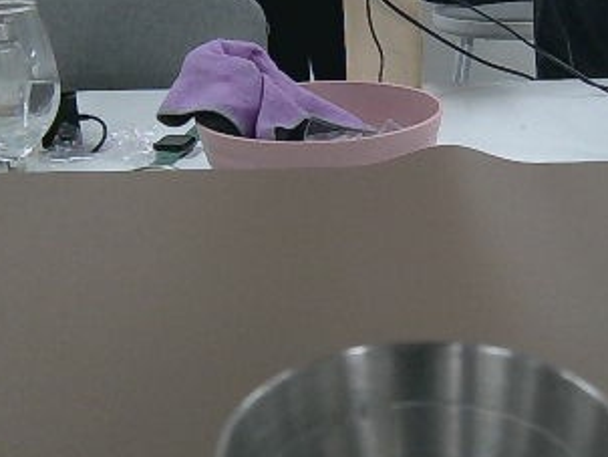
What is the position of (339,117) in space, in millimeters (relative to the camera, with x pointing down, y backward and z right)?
(-93, -786, 30)

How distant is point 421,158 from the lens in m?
0.583

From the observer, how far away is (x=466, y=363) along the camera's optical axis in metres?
0.125

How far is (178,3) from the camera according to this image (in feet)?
4.263

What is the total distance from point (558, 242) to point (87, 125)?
0.718m

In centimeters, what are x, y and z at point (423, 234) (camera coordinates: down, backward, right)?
(0.3, -47.1, 6.1)

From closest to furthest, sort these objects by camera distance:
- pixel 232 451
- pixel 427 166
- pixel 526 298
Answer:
pixel 232 451 → pixel 526 298 → pixel 427 166

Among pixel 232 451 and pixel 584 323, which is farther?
pixel 584 323

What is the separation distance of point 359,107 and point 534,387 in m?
0.725

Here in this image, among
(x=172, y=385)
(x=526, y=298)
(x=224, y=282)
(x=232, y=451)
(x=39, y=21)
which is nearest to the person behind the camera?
(x=232, y=451)

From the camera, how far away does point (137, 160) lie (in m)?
0.968

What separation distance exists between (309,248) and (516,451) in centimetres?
34.3

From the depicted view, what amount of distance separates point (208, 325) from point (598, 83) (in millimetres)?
936

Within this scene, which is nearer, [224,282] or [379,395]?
[379,395]

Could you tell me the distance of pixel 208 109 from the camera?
0.710 meters

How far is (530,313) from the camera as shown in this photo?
0.384 metres

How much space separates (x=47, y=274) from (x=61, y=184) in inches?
5.34

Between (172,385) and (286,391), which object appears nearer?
(286,391)

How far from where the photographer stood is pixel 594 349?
1.155 ft

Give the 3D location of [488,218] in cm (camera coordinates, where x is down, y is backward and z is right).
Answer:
(-0.5, -48.7, 9.7)

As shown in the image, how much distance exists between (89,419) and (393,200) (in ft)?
0.778

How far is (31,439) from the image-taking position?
0.325 metres

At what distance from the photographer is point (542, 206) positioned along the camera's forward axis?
19.60 inches
